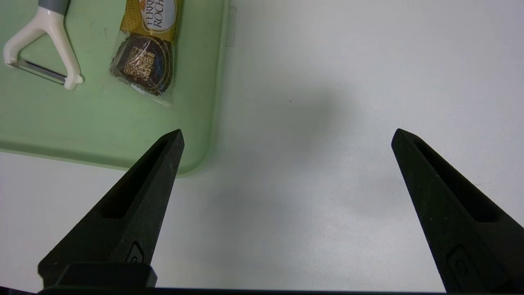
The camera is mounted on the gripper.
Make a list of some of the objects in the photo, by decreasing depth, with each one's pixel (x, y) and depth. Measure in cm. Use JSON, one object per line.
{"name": "green tray", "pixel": [99, 122], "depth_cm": 23.4}
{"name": "white vegetable peeler", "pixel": [49, 18], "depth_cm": 21.7}
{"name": "wrapped chocolate candy", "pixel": [143, 61], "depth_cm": 19.0}

